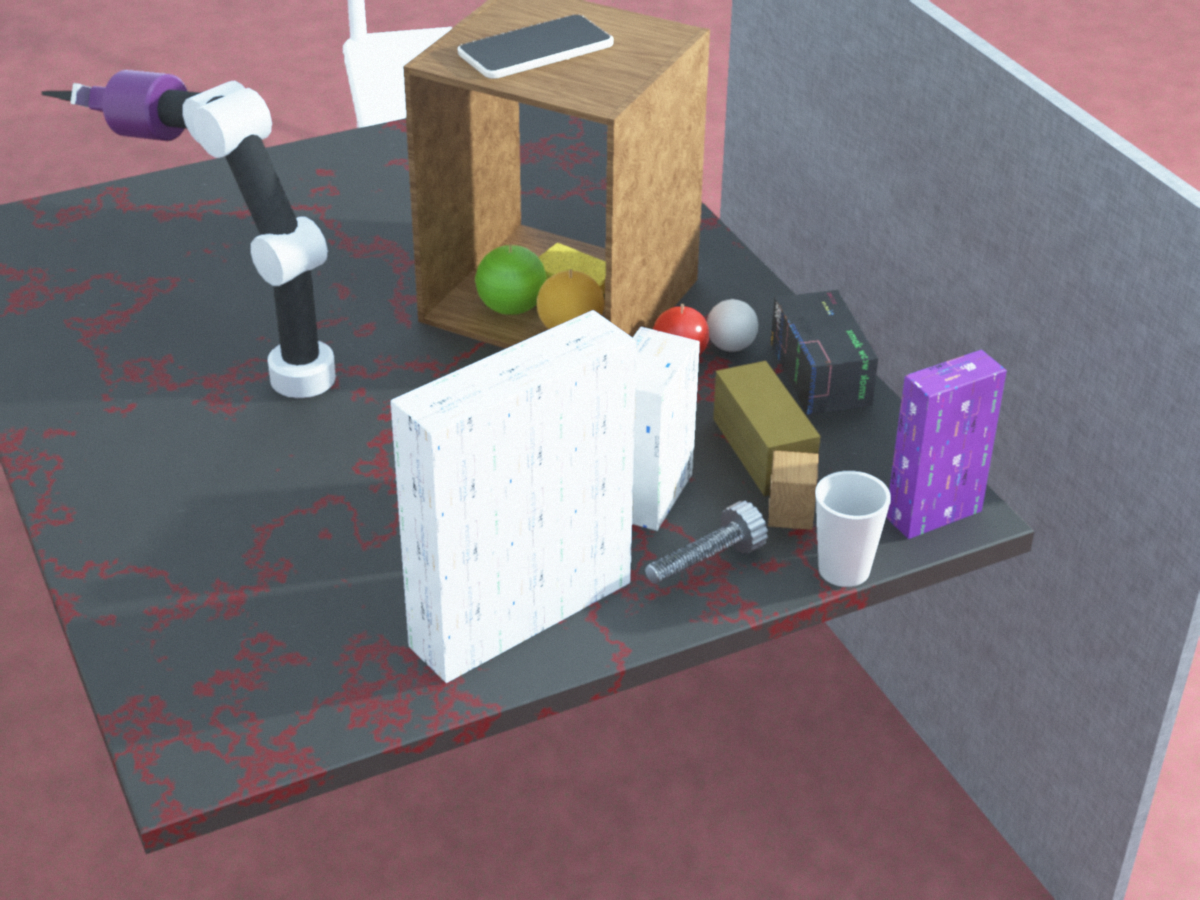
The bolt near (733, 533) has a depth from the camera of 1.79 meters.
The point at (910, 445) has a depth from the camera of 1.77 meters.
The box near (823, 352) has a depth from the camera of 1.96 meters.
